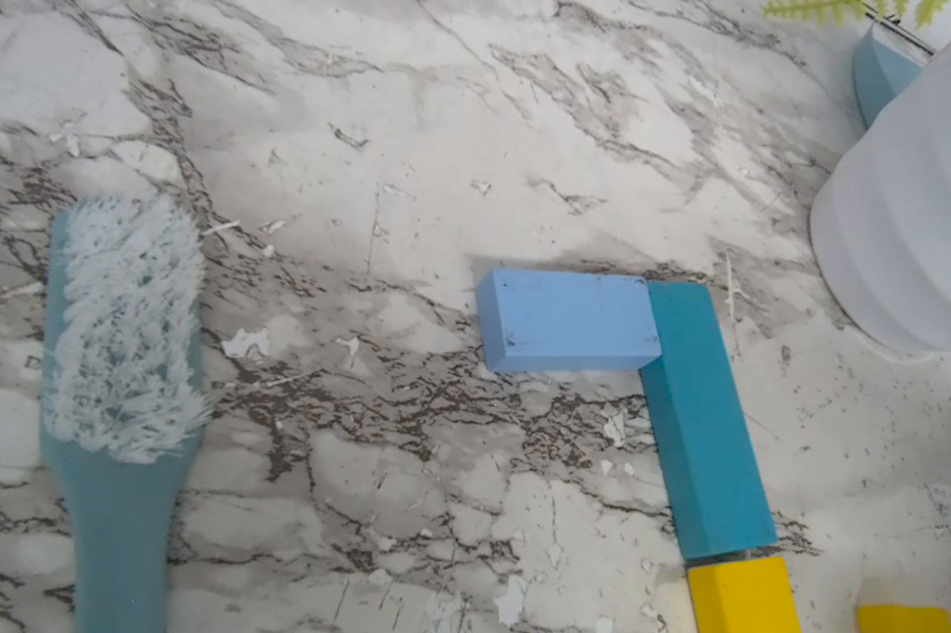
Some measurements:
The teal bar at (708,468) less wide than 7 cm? Yep
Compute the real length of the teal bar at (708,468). 9 cm
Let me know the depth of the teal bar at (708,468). 21 cm
